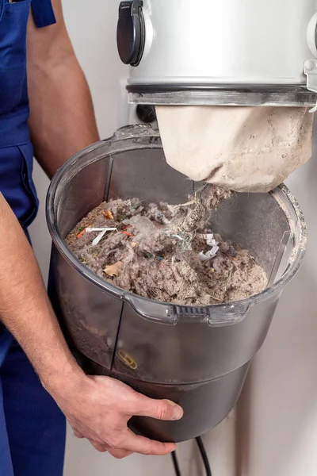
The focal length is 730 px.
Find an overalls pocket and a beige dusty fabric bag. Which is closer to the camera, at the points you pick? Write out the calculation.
Overalls pocket: pixel (28, 179), depth ≈ 109.2 cm
Beige dusty fabric bag: pixel (235, 143), depth ≈ 79.9 cm
Depths: 79.9 < 109.2
Answer: beige dusty fabric bag
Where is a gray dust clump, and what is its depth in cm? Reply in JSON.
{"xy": [167, 251], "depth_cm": 99.7}
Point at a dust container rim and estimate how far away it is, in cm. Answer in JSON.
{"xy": [146, 304], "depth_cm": 83.8}
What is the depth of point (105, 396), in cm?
91.7
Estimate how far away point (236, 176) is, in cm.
82.6
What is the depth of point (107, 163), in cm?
106.6
